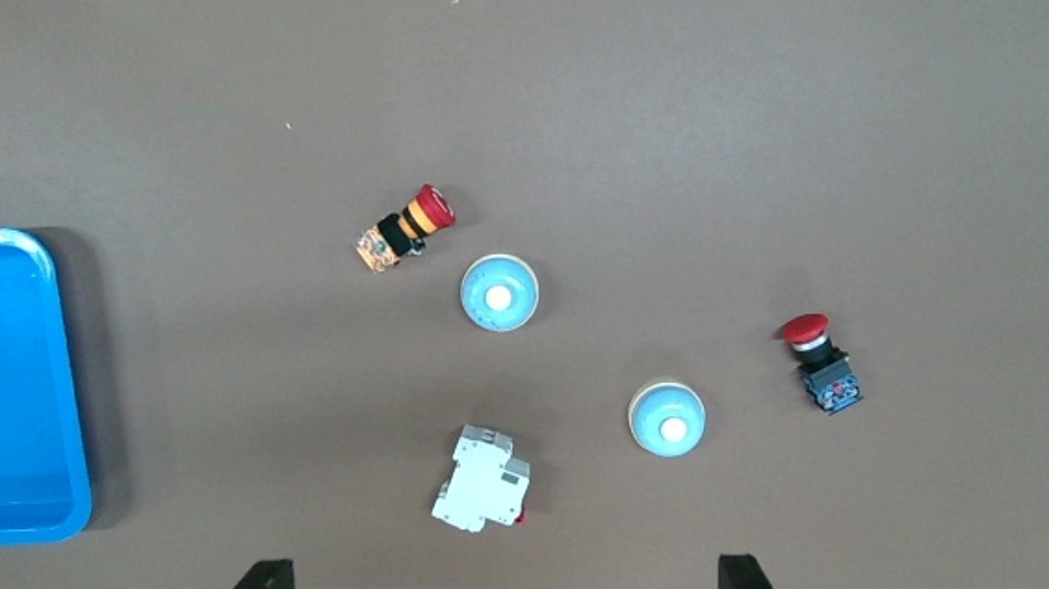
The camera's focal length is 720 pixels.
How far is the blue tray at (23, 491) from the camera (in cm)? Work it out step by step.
Actual size ≈ 25.9 cm
Edges: (23, 233), (23, 541)
Size in pixels = 541 - 233 = 308 px
Depth = focal length · actual size / size in pixels = 720 · 25.9 / 308 = 60.5 cm
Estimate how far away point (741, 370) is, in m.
0.610
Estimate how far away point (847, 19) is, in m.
0.566
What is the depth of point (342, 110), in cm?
57.7
